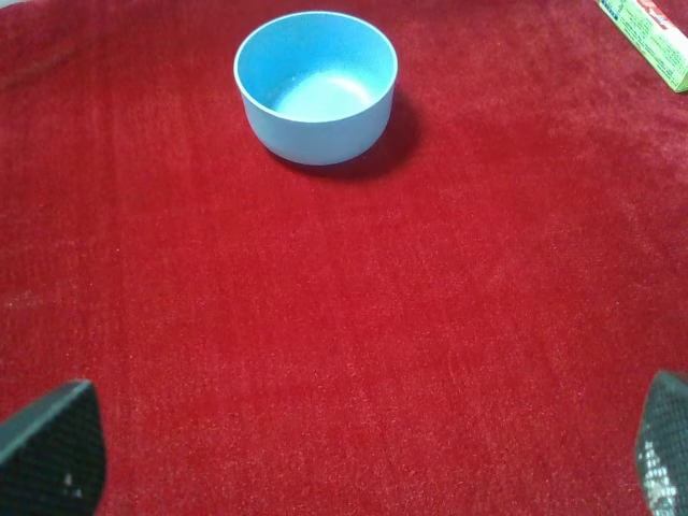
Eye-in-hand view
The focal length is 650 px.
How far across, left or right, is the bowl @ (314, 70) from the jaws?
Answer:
2.8 cm to the left
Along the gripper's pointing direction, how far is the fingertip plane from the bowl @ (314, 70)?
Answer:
42.6 cm
